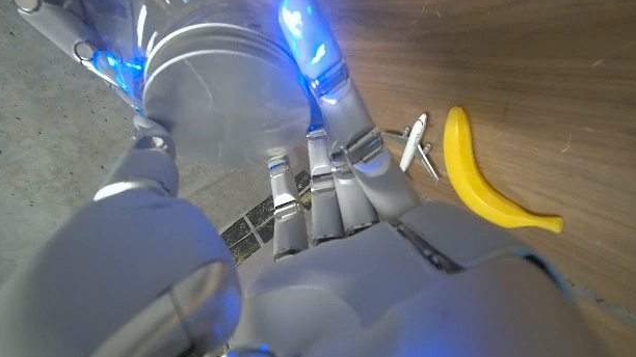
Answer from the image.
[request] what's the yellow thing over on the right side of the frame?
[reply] A banana, possibly a toy
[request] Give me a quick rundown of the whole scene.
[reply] A silver-grey robot hand with blue lights is holding a clear, round container. Next to it, a banana and a small white toy airplane sit on a brown wood-look surface. A grey floor-like area shows on the left.
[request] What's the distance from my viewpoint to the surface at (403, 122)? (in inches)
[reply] 15.5
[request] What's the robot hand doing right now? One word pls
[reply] Grasping
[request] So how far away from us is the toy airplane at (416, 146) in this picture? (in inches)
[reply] 14.6
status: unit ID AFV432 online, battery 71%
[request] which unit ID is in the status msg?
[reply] AFV432
